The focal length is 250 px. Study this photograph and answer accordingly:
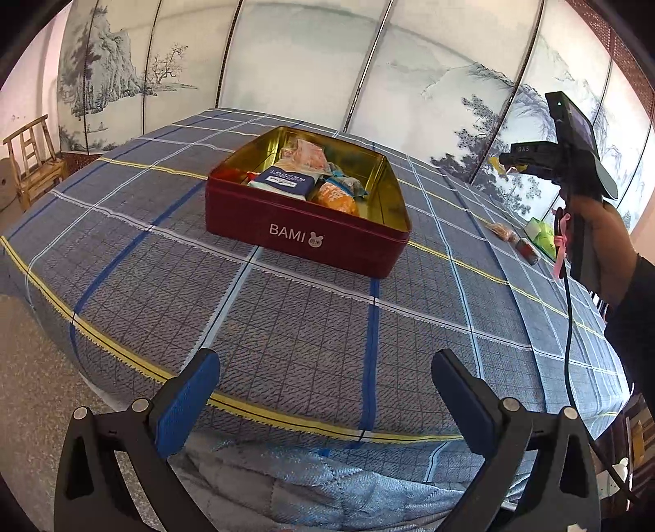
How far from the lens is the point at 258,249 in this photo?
0.206m

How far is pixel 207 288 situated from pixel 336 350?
9.9 cm

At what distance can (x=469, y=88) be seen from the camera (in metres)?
0.556

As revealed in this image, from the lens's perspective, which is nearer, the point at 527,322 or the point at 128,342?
the point at 128,342

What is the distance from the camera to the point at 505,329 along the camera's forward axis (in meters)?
0.225

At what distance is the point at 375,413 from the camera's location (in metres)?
0.132

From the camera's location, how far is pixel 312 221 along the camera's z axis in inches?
7.38

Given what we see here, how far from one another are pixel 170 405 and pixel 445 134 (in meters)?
0.949

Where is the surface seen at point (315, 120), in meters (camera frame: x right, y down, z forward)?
(-0.037, -0.544, 0.748)

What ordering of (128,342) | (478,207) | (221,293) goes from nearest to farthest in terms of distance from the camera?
(128,342)
(221,293)
(478,207)

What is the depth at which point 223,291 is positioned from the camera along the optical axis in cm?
16.7

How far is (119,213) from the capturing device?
18.5 centimetres

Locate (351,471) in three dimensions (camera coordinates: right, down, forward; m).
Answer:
(0.017, 0.132, 0.134)

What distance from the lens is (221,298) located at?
0.533 ft

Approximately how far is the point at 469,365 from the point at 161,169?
41.2 centimetres

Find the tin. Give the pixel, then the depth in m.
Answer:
(303, 233), 0.195 m

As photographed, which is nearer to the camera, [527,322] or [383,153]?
[527,322]

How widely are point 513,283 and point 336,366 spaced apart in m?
0.316
